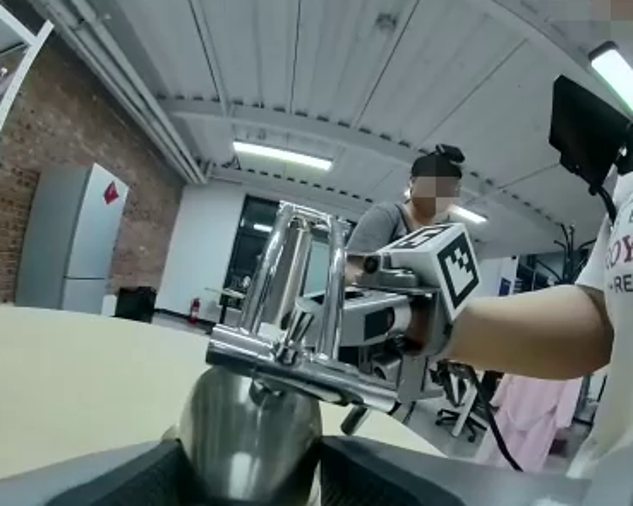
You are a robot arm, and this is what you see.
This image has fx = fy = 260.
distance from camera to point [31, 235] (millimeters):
1167
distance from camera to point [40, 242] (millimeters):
1176
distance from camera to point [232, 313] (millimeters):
3978
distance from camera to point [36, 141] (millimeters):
1196
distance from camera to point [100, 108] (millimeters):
1823
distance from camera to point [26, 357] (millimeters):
195
